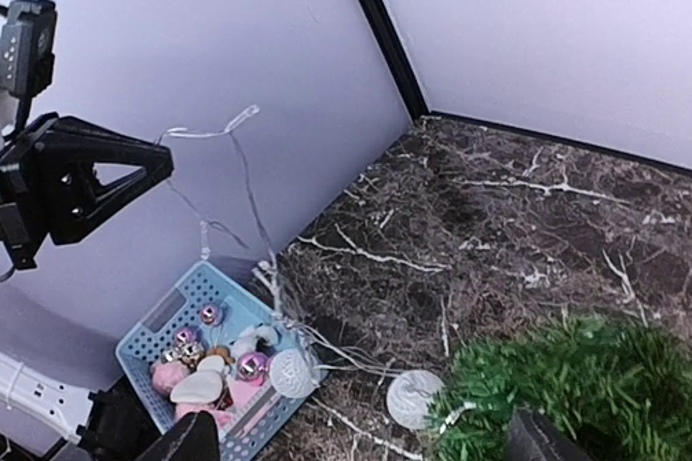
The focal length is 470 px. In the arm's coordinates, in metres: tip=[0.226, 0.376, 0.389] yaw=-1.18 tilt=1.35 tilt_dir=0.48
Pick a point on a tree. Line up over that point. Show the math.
Tree: pixel (593, 405)
Spot straight below the gripper: below the image
Error right in the image ≈ 0.062 m
Error up in the image ≈ 0.036 m
Image right, in the arm's axes = (cos(yaw), sin(yaw)) = (cos(-1.18), sin(-1.18)) = (0.381, -0.925)
Image up, in the arm's axes = (-sin(yaw), cos(yaw)) = (0.925, 0.381)
Move = error right * image right + error up * image up = 0.062 * (0.381, -0.925) + 0.036 * (0.925, 0.381) = (0.057, -0.044) m
Goal = tip + move = (0.226, 0.376) + (0.057, -0.044) = (0.283, 0.332) m
Length of the move = sqrt(0.057^2 + (-0.044)^2) = 0.072 m
Lined up before moving (within 0.02 m)? 0.072 >= 0.02, so no
